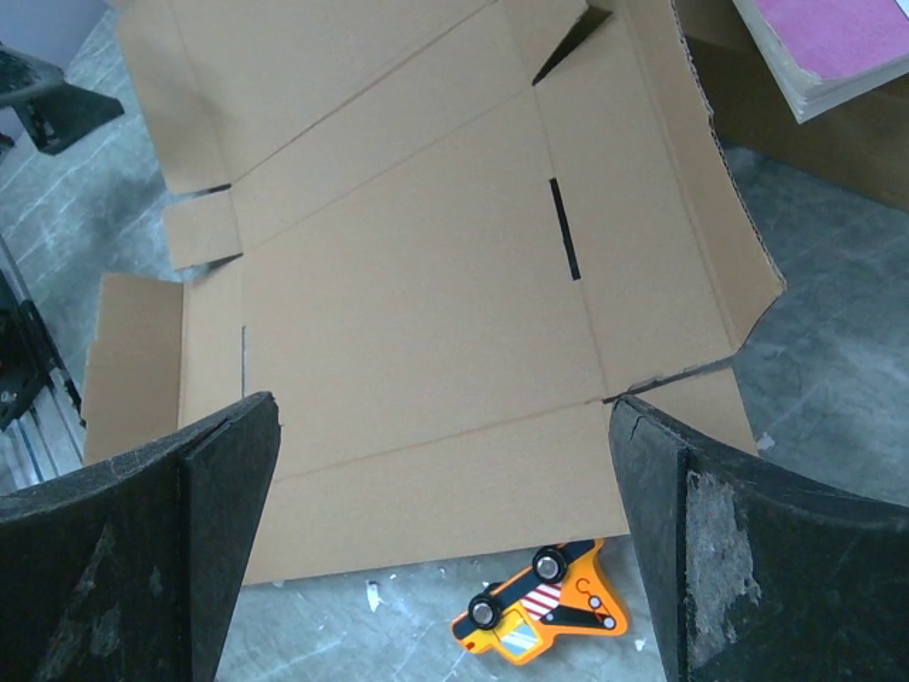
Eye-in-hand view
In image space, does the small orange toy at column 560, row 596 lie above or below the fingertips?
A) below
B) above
A)
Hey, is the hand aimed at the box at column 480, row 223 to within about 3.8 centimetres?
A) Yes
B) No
B)
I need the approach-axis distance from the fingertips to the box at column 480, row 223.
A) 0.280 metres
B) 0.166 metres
B)
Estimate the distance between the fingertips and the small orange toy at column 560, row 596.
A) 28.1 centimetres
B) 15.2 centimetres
B)
